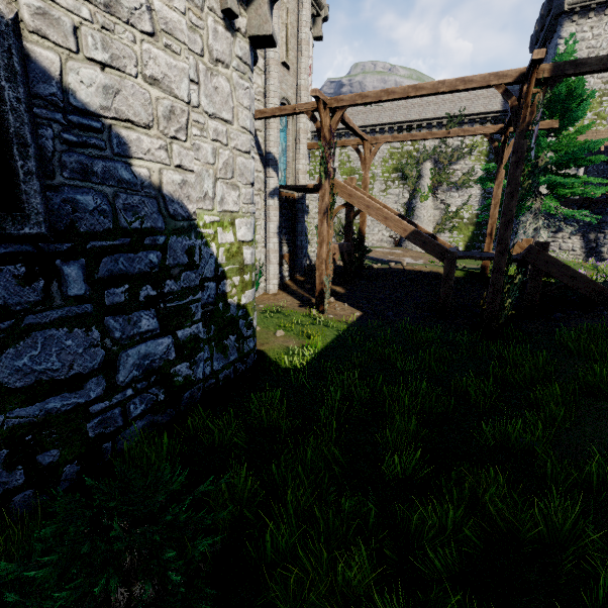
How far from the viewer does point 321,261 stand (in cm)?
1290

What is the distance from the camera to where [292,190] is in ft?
53.6

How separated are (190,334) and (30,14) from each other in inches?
181

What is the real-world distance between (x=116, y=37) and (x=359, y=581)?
7031 mm

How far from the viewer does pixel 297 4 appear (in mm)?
15297

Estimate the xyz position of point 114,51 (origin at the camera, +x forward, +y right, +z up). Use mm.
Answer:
(4148, -2472, 3301)

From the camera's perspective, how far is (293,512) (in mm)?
4074

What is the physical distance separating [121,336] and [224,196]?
333cm

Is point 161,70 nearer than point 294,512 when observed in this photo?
No

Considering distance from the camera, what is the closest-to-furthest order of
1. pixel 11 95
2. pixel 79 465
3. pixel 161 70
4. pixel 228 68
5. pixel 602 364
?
pixel 11 95 < pixel 79 465 < pixel 161 70 < pixel 228 68 < pixel 602 364

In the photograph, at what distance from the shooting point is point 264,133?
14.3 meters

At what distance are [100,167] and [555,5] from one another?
39.0 meters

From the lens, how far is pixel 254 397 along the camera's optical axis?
20.7 feet

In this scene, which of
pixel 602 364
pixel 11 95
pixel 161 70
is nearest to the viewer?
pixel 11 95

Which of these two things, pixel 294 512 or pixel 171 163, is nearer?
pixel 294 512

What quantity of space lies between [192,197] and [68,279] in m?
2.51

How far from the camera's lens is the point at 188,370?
6.14m

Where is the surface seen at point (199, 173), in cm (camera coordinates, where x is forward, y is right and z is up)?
(575, -188, 235)

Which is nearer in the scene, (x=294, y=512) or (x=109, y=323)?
(x=294, y=512)

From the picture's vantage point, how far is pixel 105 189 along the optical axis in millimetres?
4271

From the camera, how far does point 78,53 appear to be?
3.77 metres

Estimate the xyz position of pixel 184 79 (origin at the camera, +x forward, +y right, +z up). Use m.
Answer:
(5.19, -1.95, 3.65)

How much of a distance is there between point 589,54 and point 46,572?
41.1 m
